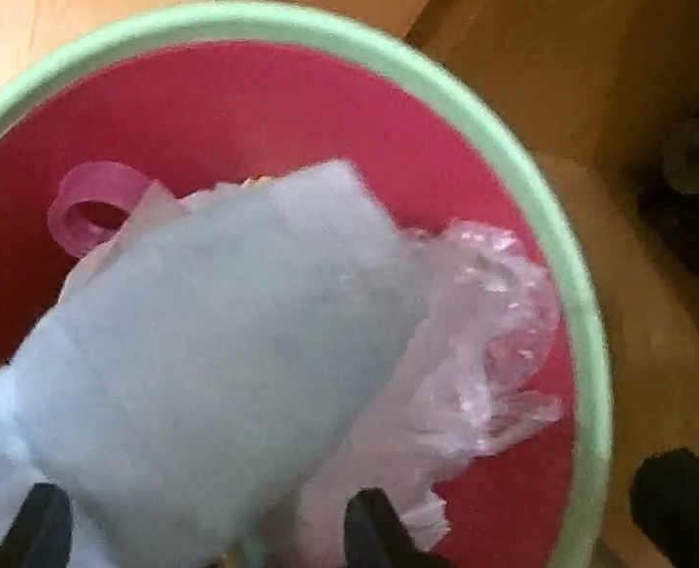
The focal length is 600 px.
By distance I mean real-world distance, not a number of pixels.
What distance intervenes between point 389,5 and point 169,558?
33.3 cm

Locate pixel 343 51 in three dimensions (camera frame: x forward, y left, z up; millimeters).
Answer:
(210, -1, 86)

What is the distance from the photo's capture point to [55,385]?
0.11 m

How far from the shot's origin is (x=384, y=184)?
26.5 cm

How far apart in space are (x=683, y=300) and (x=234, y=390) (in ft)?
1.64

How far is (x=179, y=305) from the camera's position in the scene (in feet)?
0.37

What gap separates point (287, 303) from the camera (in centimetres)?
11.5

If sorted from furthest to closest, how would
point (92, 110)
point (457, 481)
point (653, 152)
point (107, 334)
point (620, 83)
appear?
1. point (653, 152)
2. point (620, 83)
3. point (457, 481)
4. point (92, 110)
5. point (107, 334)

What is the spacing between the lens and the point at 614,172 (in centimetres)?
49.6

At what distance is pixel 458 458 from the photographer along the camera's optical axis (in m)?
0.22

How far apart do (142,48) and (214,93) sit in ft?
0.13

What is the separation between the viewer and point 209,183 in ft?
0.87

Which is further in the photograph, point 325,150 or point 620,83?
point 620,83

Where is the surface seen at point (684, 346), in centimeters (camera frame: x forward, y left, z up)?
(46.5, -29.9, -4.5)

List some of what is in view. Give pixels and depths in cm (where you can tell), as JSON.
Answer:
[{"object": "pink ring", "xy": [93, 197]}, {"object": "pale blue face mask", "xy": [200, 363], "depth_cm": 11.2}, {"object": "bag", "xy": [482, 343], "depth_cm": 21.4}]

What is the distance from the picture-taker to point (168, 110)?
0.702 ft

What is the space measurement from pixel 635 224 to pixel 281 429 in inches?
18.34

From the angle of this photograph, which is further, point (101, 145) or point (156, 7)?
point (156, 7)
